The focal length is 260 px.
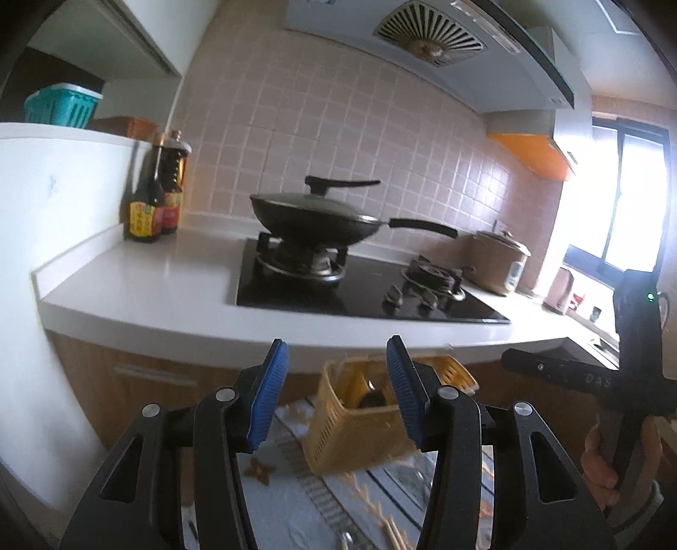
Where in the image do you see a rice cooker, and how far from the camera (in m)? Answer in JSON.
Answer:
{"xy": [499, 262], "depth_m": 0.922}

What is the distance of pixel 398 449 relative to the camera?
0.912 feet

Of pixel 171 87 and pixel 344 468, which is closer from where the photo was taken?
pixel 344 468

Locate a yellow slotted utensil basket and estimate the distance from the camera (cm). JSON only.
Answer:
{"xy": [360, 427], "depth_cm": 22.0}

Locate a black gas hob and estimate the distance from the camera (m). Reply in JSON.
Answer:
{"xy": [360, 292], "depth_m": 0.564}

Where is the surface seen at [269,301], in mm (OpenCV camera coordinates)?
(-113, 34, 420)

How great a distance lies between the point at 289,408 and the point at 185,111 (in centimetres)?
87.7

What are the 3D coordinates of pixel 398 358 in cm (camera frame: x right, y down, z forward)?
(2.4, 3.1, 9.7)

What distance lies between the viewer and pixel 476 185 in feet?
3.320

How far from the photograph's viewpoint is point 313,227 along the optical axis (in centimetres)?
49.1

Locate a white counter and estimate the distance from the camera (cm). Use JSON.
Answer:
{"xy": [148, 288], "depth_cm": 34.0}

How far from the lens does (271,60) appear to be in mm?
606

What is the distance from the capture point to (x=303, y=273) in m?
0.559

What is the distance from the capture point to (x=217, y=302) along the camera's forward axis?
0.371 metres

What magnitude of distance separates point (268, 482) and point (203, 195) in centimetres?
79.9

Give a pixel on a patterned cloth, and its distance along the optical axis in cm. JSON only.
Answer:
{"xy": [296, 499], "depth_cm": 21.6}

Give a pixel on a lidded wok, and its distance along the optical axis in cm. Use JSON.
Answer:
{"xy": [313, 216], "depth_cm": 46.8}

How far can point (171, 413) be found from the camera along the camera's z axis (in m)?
0.064

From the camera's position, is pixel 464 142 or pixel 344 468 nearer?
pixel 344 468

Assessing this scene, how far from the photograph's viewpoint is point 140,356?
10.96 inches

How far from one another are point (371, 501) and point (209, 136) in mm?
954

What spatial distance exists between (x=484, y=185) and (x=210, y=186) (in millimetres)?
1143

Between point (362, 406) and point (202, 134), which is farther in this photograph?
point (202, 134)
